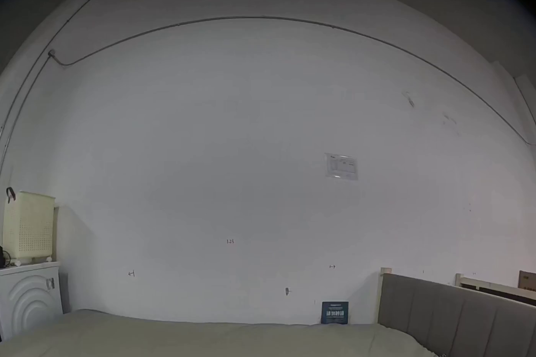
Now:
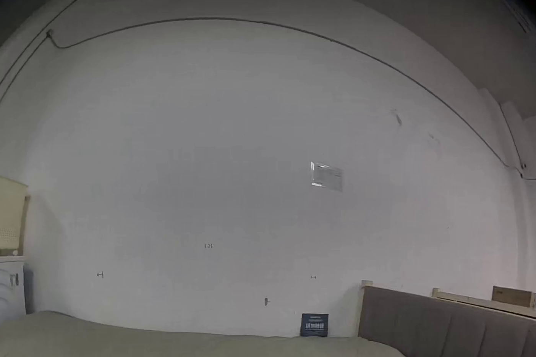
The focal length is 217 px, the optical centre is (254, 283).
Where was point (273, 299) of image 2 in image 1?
[294, 289]
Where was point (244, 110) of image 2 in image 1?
[254, 108]
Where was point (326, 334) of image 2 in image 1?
[346, 321]
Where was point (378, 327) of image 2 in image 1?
[395, 314]
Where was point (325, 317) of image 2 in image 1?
[345, 304]
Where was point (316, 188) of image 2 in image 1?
[331, 179]
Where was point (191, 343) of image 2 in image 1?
[216, 332]
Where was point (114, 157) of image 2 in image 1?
[135, 164]
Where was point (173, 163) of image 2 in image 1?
[191, 166]
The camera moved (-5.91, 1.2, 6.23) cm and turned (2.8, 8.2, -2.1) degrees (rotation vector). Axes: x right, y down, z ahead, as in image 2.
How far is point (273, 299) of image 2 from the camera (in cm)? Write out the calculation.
Same point in image 1: (294, 289)
Lens distortion: small
With the camera's turn undone = (294, 289) rotated by (-2.8, -8.2, 2.1) degrees = (262, 300)
Disparity in x = 262 - 273 = -11 px
Pixels from centre = 262 - 254 = 8 px
Depth = (focal length × move right - pixels from centre × move ahead) / disparity = (217 × (-5.91) - 8 × 6.23) / (-11) = (-1282.47 - 49.84) / (-11) = -1332.31 / (-11) = 121.1 cm
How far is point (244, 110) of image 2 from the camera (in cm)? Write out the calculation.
Same point in image 1: (254, 108)
Lens distortion: too large to triangulate
Depth ≈ 106.5 cm
